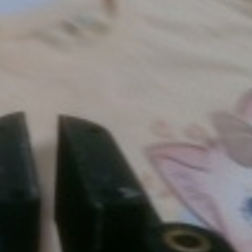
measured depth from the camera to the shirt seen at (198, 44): 16in
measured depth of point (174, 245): 3in
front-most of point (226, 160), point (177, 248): Point (177, 248)
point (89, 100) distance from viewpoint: 13in
